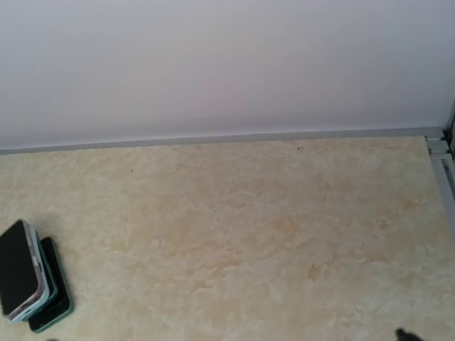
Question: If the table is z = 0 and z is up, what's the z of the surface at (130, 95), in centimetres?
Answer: 9.6 cm

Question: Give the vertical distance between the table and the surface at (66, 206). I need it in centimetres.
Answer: 0.0 cm

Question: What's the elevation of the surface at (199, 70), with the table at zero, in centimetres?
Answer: 12.9 cm

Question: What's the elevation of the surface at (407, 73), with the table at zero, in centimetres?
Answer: 10.0 cm

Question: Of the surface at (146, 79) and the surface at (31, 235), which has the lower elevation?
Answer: the surface at (31, 235)

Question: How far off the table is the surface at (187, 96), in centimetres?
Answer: 8.1 cm

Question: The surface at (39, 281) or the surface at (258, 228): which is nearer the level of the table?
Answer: the surface at (258, 228)

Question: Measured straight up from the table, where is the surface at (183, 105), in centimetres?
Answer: 6.4 cm

